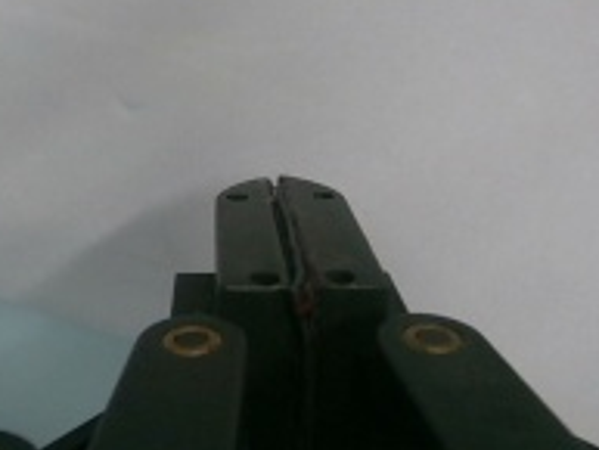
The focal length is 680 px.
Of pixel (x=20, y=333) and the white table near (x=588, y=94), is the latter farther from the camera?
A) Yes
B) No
A
